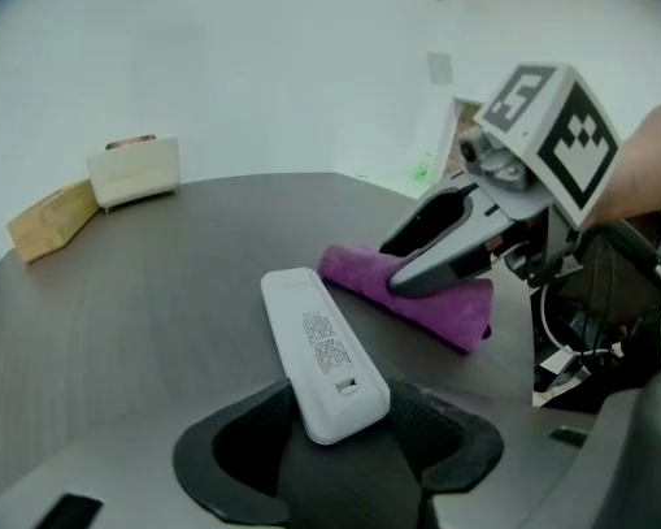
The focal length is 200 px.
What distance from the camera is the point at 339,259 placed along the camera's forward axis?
17.9 centimetres

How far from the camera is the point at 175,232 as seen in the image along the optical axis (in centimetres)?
24.4

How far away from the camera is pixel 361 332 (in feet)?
0.478

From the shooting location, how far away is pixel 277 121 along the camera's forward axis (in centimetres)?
59.0

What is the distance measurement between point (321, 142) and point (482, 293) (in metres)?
0.828

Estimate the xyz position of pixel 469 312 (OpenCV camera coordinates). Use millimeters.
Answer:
(106, 35, 126)

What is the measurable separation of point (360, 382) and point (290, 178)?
646 millimetres

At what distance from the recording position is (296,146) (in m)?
0.689

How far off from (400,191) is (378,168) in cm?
43.2

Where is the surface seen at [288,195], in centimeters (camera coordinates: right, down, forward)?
(-9.5, -15.9, 43.9)

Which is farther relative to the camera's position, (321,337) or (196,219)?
(196,219)

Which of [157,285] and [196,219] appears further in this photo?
[196,219]

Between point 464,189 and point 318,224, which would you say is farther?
point 318,224

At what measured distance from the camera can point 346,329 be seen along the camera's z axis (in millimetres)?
107

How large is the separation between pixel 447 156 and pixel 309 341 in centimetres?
177.6

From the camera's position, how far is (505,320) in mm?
178

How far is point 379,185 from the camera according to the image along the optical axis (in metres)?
0.765

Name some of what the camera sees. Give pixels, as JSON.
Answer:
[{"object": "white container", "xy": [133, 172]}]
